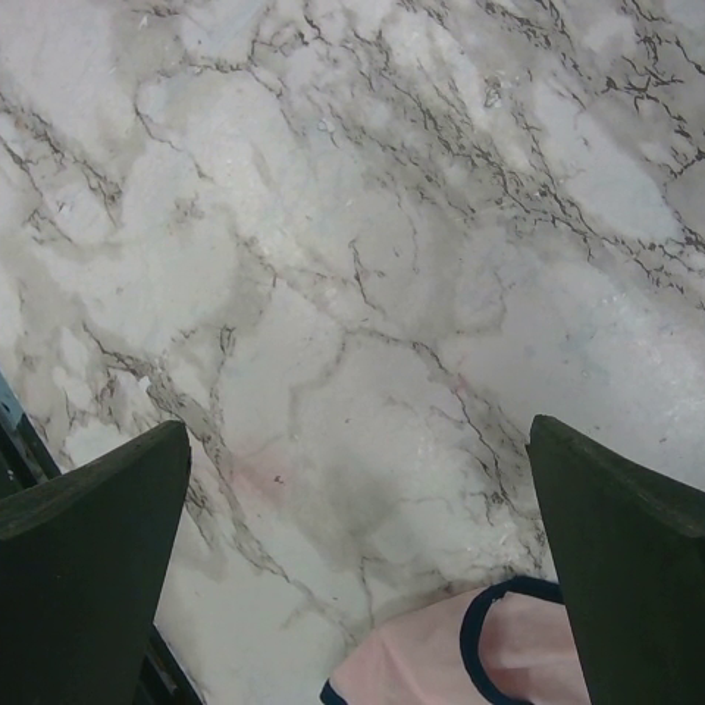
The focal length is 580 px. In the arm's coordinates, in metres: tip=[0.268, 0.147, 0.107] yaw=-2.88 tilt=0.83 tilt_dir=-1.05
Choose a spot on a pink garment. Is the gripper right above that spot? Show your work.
Pink garment: at (497, 645)
Spot straight below the gripper: (426, 386)
Error right in the picture ~ 0.031 m
Error up in the picture ~ -0.102 m
Picture right, in the arm's axes = (cos(yaw), sin(yaw)) = (cos(-2.88), sin(-2.88)) = (-0.966, -0.259)
Picture up, in the arm's axes = (-sin(yaw), cos(yaw)) = (0.259, -0.966)
Move = error right * picture right + error up * picture up = 0.031 * (-0.966, -0.259) + (-0.102) * (0.259, -0.966) = (-0.056, 0.091) m
Target = tip + move = (0.268, 0.147) + (-0.056, 0.091) = (0.212, 0.238) m
Length of the move = sqrt((-0.056)**2 + 0.091**2) = 0.107 m
Lined up (within 0.02 m)? 0.107 >= 0.02, so no
